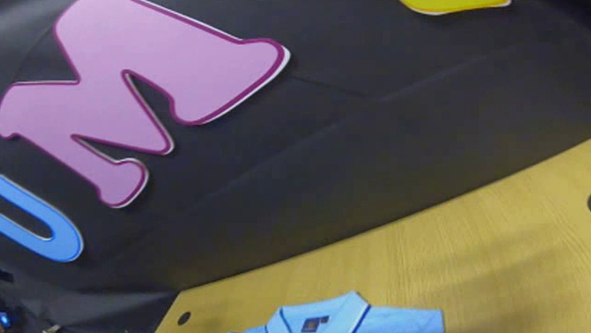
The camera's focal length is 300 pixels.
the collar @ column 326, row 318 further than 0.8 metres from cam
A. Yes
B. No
B
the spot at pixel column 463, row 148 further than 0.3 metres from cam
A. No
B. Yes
B
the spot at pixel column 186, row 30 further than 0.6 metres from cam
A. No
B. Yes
A
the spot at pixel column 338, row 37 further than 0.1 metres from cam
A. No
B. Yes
B
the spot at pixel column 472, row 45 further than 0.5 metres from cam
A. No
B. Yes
A
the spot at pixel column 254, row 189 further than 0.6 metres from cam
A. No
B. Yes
A
